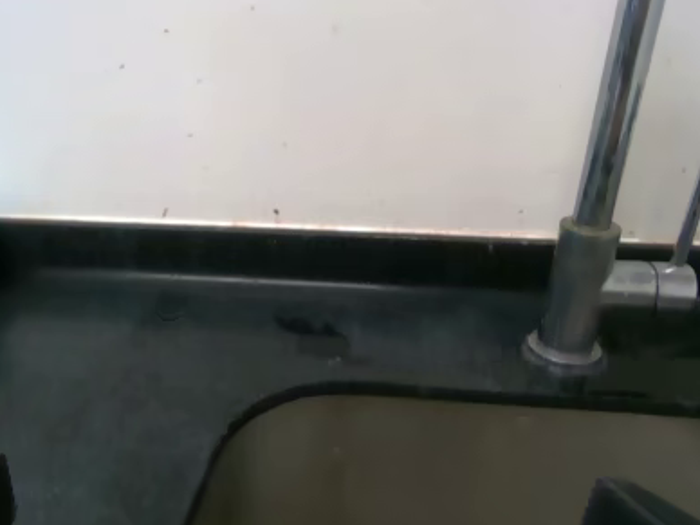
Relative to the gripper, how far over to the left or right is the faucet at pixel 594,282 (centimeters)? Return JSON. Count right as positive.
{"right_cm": 18.5}
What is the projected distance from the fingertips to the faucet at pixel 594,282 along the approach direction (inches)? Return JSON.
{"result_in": 10.5}
